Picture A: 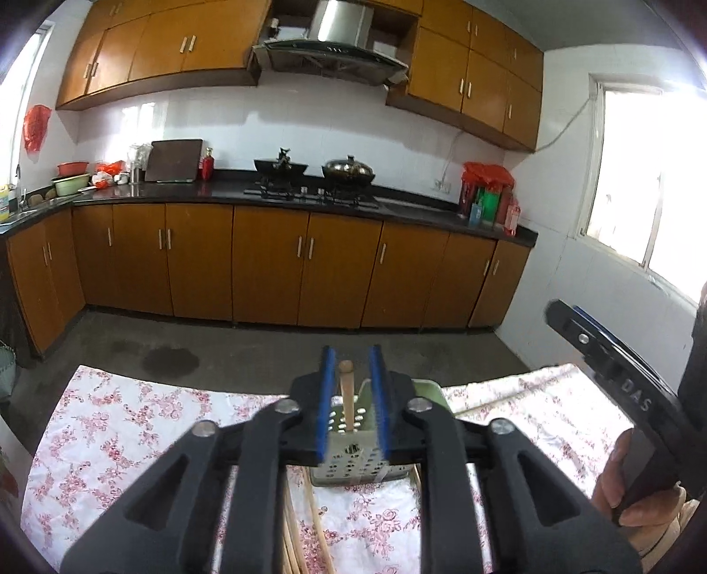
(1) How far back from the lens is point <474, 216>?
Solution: 1.73 meters.
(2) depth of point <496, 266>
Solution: 1.60 meters.
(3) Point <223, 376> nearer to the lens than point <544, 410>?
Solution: No.
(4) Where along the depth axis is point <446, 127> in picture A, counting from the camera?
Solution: 1.67 meters.
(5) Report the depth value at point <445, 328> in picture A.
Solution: 1.76 meters.
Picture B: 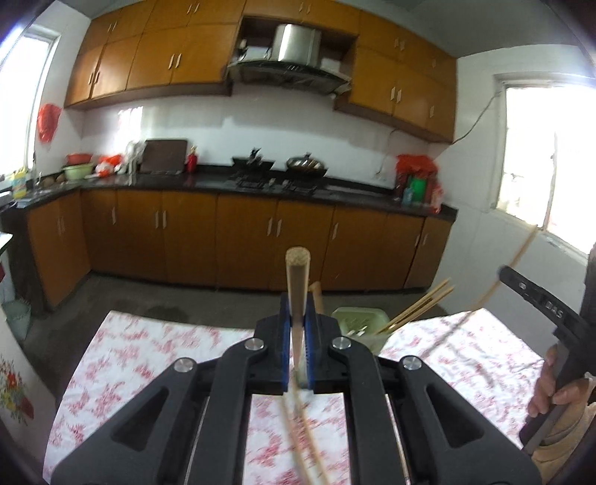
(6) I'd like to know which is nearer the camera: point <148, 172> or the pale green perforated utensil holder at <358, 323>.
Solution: The pale green perforated utensil holder at <358, 323>.
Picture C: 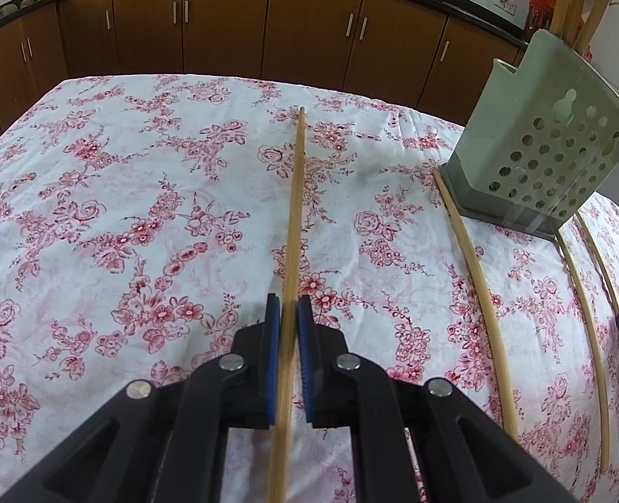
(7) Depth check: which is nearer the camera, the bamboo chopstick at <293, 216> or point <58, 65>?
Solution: The bamboo chopstick at <293, 216>.
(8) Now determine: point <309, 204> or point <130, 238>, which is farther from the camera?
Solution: Point <309, 204>.
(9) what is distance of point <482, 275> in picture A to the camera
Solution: 1.61 meters.
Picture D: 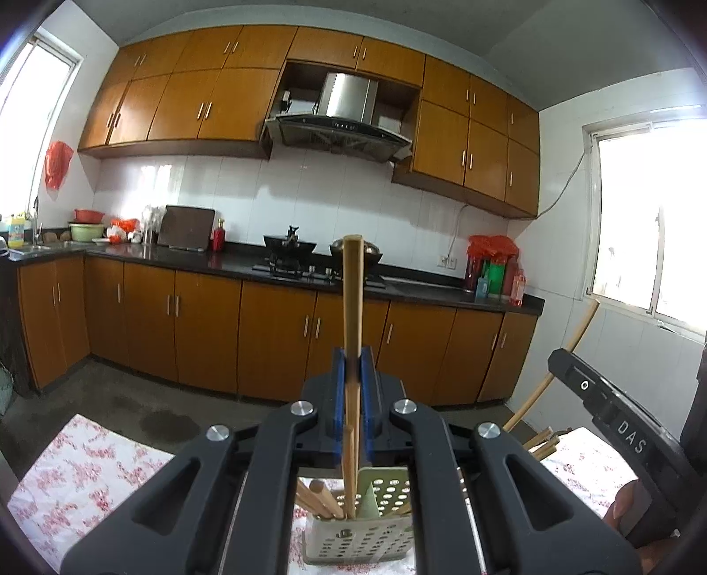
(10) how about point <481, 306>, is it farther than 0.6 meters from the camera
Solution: Yes.
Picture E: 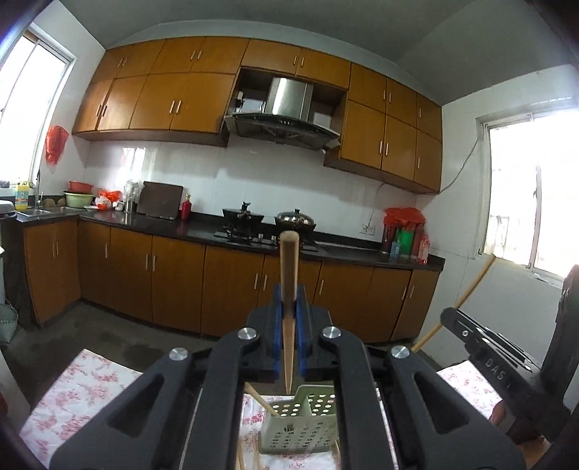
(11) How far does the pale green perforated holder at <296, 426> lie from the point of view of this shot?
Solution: 0.22 meters.
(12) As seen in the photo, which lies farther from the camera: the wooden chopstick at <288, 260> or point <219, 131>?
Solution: Point <219, 131>.
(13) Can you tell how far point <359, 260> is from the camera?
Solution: 1.46 meters.
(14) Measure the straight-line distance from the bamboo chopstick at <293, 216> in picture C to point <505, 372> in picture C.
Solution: 0.15 meters.
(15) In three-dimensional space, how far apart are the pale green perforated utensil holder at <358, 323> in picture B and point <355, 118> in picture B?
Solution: 1.92 meters.
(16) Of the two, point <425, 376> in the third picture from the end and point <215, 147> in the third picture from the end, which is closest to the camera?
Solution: Point <425, 376> in the third picture from the end.
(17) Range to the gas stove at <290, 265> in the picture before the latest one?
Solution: 1.47 meters.
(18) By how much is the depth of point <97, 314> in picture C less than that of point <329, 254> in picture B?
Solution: 1.46 meters.
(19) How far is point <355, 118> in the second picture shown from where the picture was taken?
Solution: 1.76 meters.
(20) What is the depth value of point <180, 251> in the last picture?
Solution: 1.27 meters.
